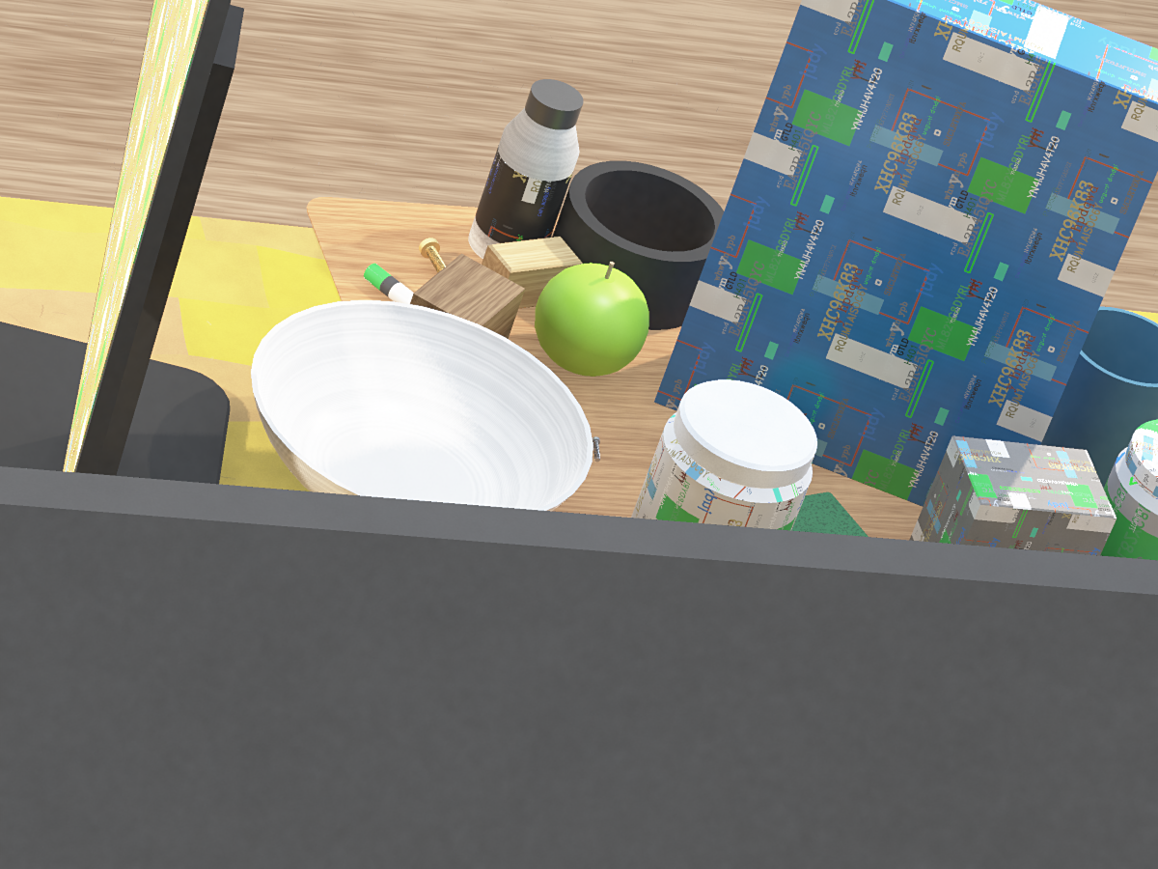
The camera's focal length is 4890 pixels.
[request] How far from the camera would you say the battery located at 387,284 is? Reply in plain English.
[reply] The camera is 2.68 m from the battery located at 387,284.
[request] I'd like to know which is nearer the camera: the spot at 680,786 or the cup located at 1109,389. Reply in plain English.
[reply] the spot at 680,786
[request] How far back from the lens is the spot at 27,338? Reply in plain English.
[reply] Its depth is about 2.54 m.
